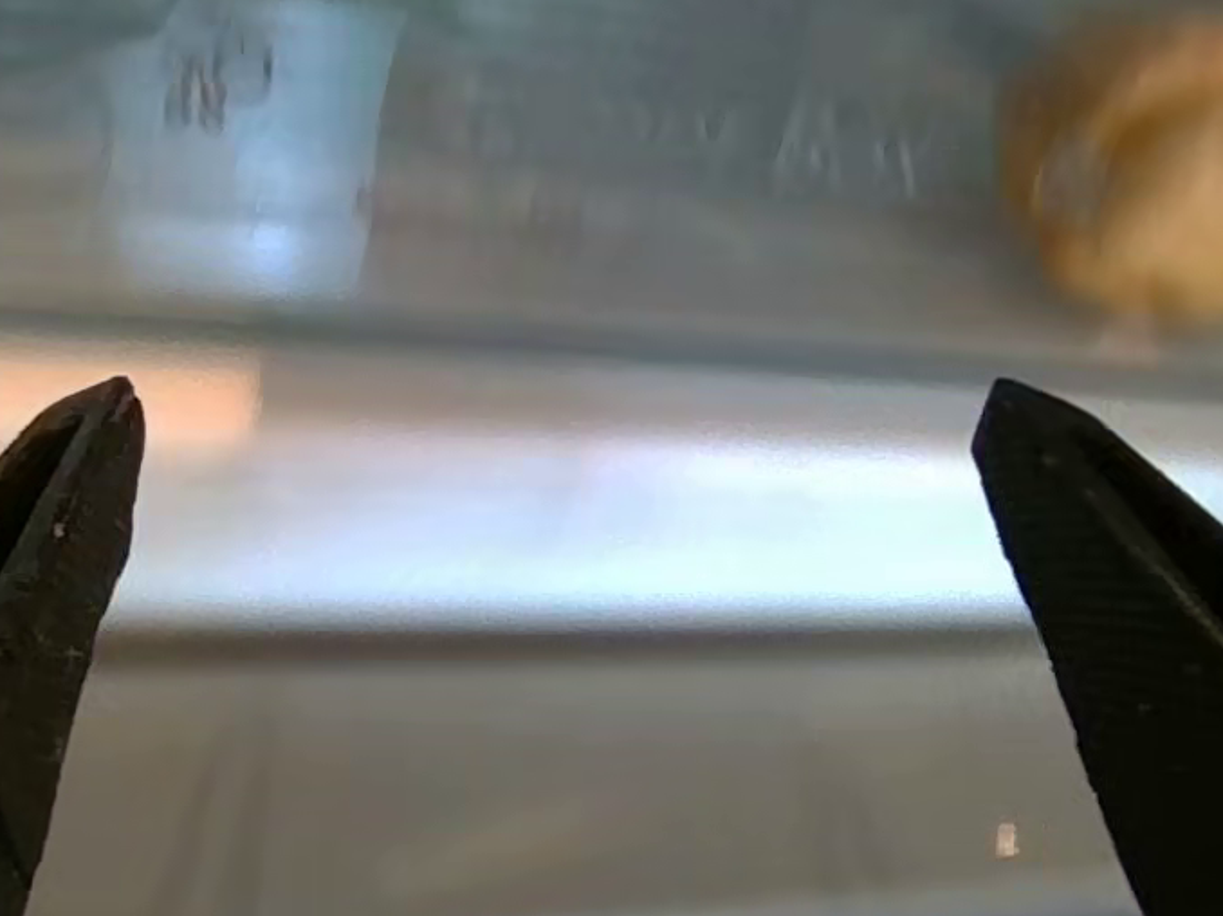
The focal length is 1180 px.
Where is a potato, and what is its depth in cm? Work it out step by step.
Location: (1167, 163)
Edges: (1167, 8), (1167, 325)
Apparent span = 325 - 8 = 317 px
Real span ≈ 6.6 cm
Distance = focal length × real span / apparent span = 1180 × 6.6 / 317 = 24.6 cm
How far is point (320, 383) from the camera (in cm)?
21.3
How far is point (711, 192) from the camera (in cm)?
22.6
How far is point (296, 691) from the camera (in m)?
0.222
